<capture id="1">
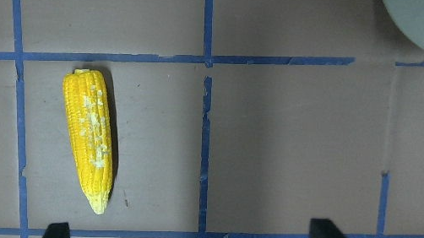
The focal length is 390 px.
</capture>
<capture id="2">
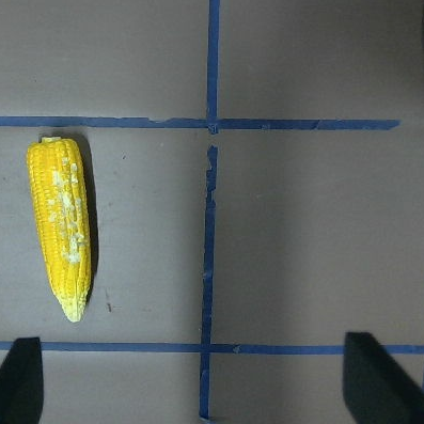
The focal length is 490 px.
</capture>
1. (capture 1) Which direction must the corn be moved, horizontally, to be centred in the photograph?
right
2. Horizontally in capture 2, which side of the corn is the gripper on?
right
